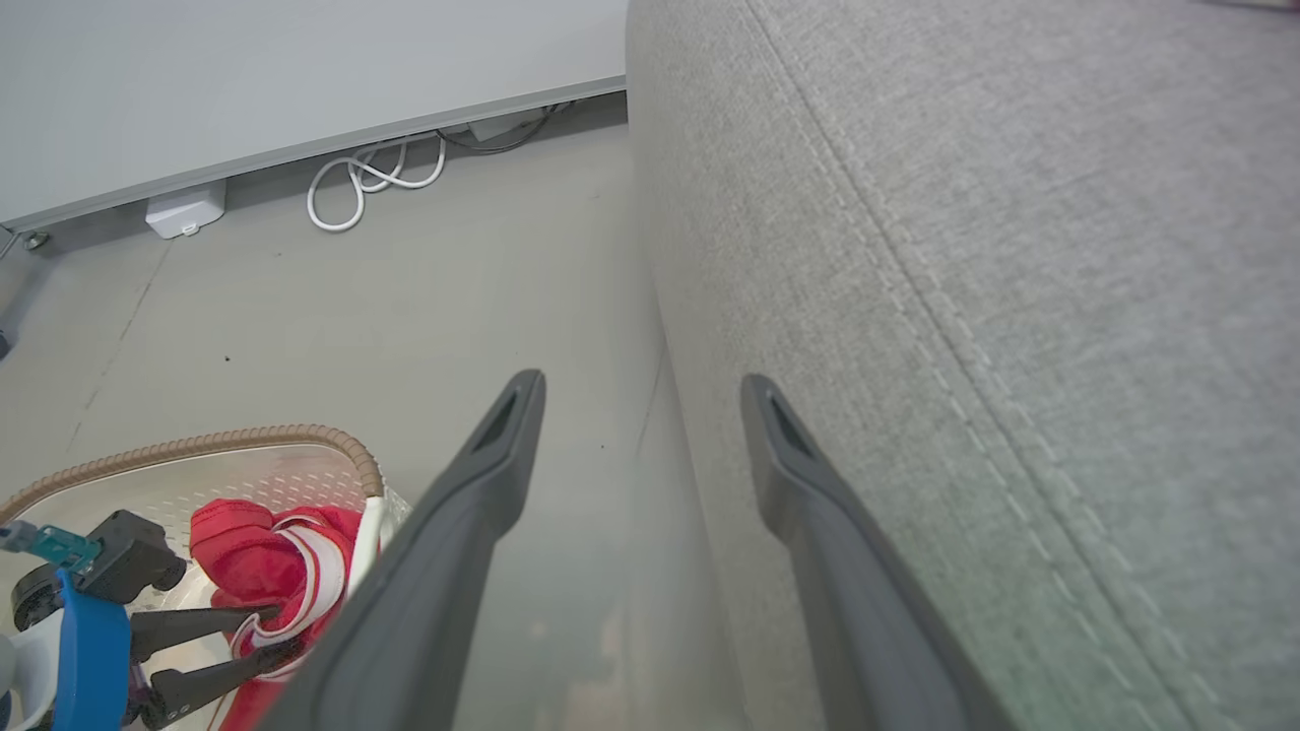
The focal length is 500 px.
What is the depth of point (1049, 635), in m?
0.077
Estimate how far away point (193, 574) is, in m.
0.387
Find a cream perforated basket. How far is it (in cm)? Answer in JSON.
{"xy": [286, 468], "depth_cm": 32.4}
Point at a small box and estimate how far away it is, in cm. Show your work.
Location: (187, 209)
Opposite edges: (147, 222), (223, 203)
Apparent span = √((223 - 147)² + (222 - 203)²) = 78 px
True span ≈ 10.0 cm
Distance = focal length · true span / apparent span = 500 · 10.0 / 78 = 64.1 cm
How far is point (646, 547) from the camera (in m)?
0.399
